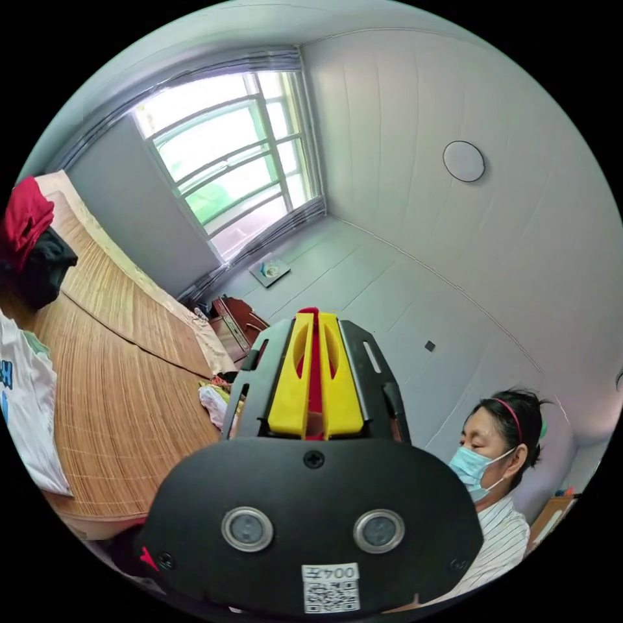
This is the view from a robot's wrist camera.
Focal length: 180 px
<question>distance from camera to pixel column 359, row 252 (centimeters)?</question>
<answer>253.2</answer>
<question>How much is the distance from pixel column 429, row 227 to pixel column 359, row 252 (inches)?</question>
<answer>41.4</answer>
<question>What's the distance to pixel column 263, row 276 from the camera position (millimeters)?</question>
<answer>2534</answer>
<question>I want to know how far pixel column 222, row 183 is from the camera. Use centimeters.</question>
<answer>178.0</answer>
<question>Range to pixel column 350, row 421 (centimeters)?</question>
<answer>6.1</answer>
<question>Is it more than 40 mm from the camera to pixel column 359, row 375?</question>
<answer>Yep</answer>
